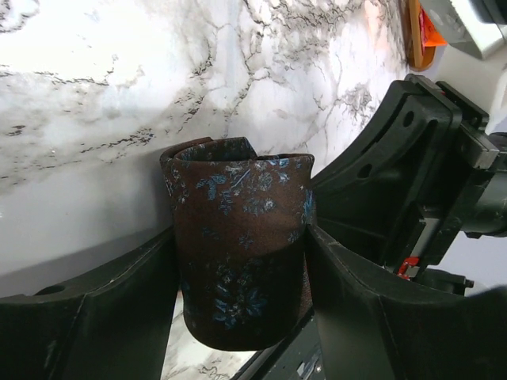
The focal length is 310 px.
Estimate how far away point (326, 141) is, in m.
0.297
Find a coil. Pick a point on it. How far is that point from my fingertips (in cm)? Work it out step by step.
Where the fingertips would meet: at (242, 232), depth ≈ 14.9 cm
Coil: at (238, 237), depth ≈ 11.1 cm
Forward = object depth - fingertip depth = 11.1 - 14.9 = -3.8 cm
Right of the fingertips ≈ 0.0 cm
Down from the fingertips ≈ -0.3 cm
Total distance = √(forward² + right² + down²) = √((-3.8)² + 0.0² + (-0.3)²) = 3.8 cm
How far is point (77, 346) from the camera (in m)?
0.063
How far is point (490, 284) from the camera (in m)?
0.671
